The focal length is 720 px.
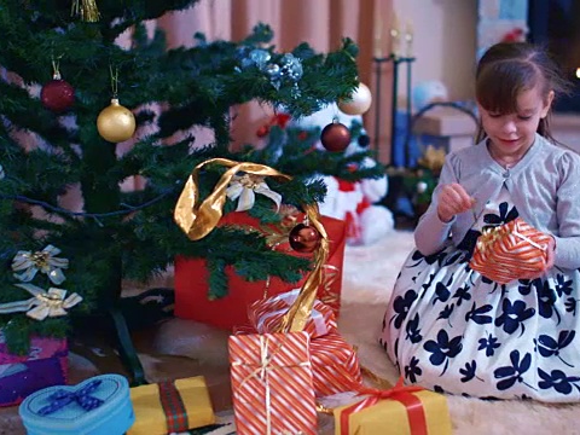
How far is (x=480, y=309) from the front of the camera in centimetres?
118

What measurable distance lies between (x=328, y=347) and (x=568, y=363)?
38 centimetres

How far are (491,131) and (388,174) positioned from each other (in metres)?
1.14

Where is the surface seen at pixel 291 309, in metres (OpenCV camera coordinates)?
(0.00, 0.14, 1.11)

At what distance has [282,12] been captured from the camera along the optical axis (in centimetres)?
218

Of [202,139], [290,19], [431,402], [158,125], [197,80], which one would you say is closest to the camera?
[431,402]

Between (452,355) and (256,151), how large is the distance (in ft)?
1.57

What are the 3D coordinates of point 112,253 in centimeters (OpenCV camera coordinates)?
(-28, 6, 118)

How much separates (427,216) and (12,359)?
71 cm

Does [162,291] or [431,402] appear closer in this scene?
[431,402]

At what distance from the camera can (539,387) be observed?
1120mm

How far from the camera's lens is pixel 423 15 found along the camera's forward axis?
9.02 ft

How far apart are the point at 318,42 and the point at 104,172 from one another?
1.11 metres

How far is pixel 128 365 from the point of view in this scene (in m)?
1.22

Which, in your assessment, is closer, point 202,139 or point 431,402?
point 431,402

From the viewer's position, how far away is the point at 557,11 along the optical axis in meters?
2.57

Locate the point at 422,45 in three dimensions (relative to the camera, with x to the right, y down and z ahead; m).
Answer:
(0.51, -0.66, 2.77)

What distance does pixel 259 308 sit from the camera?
124 centimetres

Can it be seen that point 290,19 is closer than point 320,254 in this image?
No

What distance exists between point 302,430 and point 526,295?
454 millimetres

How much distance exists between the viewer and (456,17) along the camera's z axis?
278 cm

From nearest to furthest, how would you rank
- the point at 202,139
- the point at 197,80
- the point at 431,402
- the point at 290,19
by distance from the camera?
the point at 431,402, the point at 197,80, the point at 202,139, the point at 290,19

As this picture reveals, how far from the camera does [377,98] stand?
251cm
